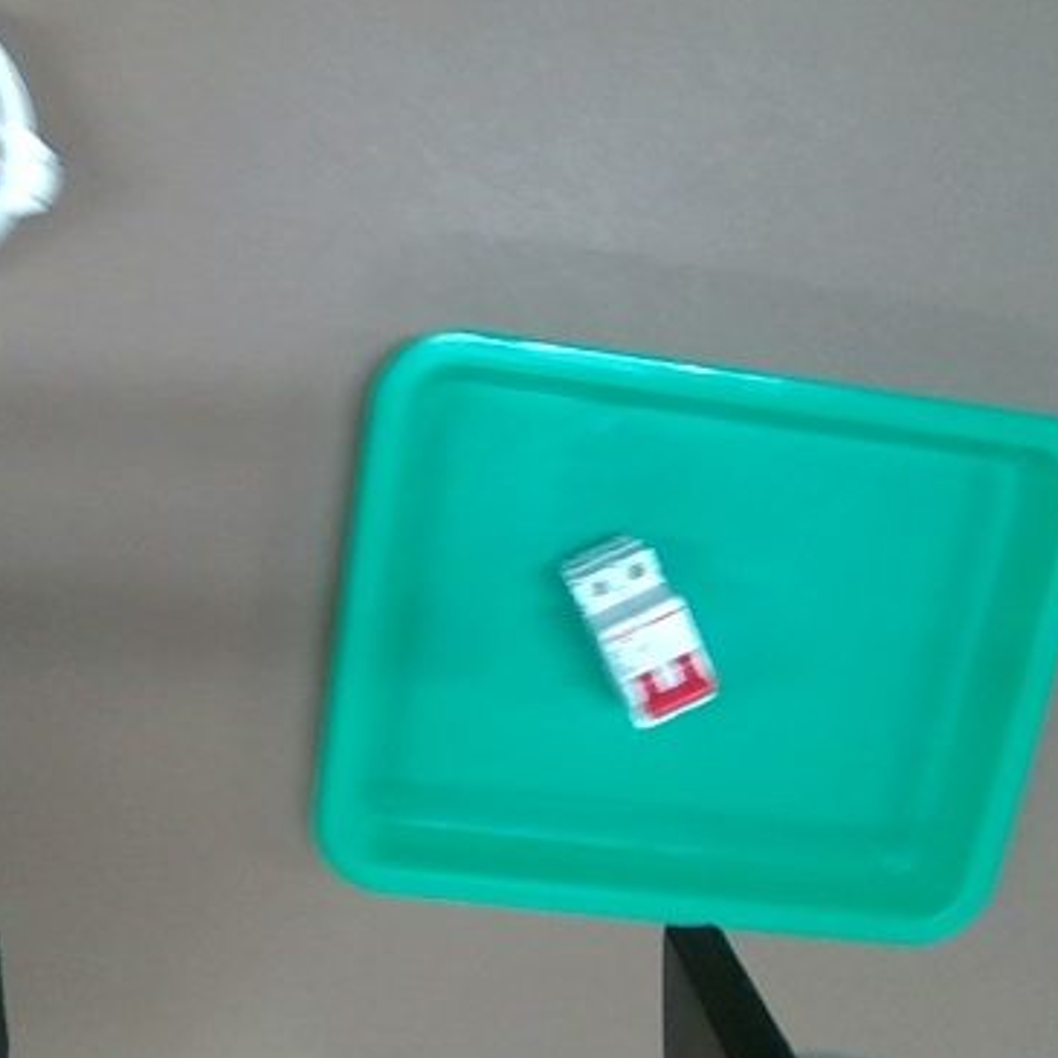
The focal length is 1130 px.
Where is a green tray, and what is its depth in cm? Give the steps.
Location: (873, 552)
Endpoints: (344, 600), (1047, 700)
Span in the image = √((1047 - 344)² + (700 - 600)²) = 710 px
Real span ≈ 32.9 cm
Distance = focal length × real span / span in the image = 1130 × 32.9 / 710 = 52.4 cm
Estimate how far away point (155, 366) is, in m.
0.491
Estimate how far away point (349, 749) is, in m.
0.513
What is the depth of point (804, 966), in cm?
57.7
